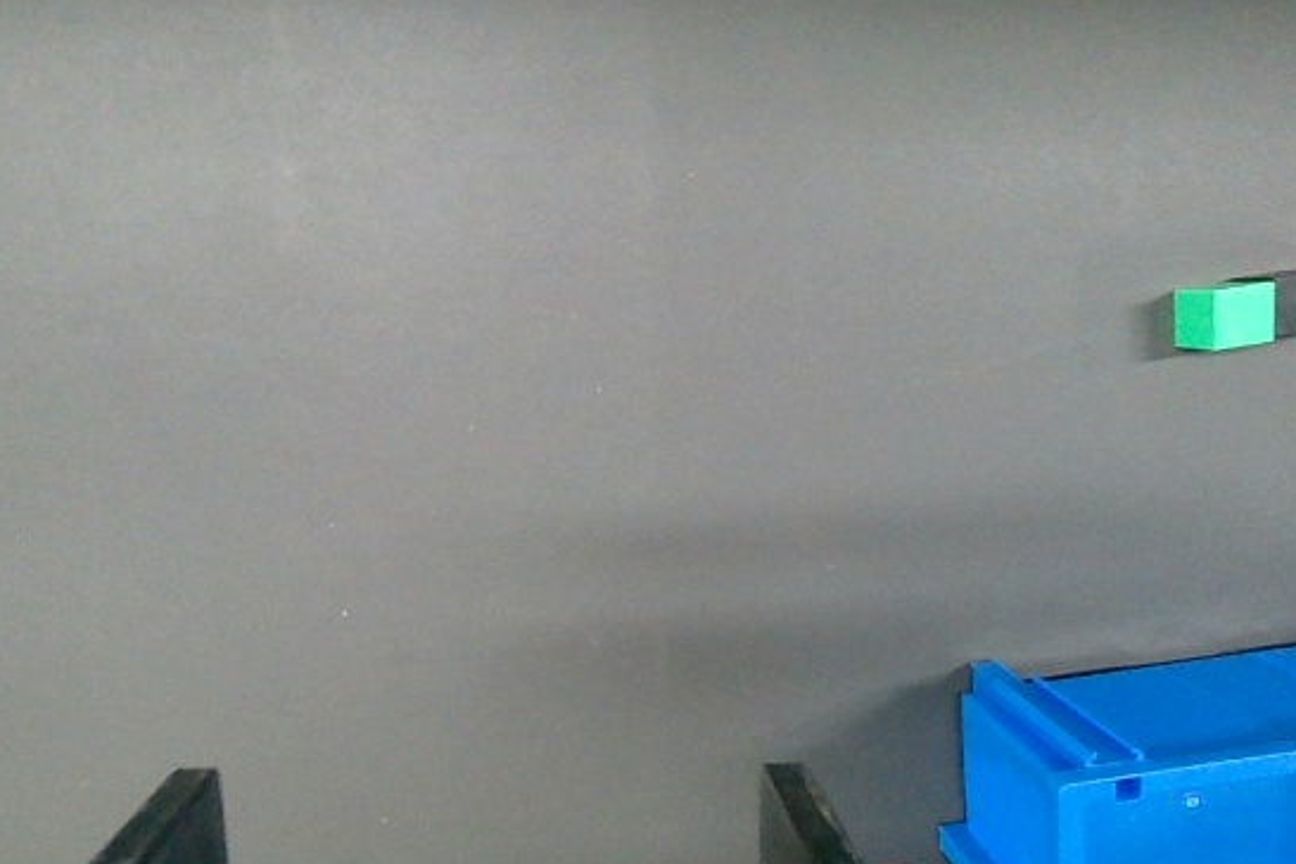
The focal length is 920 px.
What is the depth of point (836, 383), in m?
0.558
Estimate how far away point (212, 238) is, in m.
0.530
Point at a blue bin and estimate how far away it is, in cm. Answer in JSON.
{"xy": [1133, 791], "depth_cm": 46.0}
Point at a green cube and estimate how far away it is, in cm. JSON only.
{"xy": [1223, 316], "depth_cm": 52.9}
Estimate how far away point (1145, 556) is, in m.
0.586
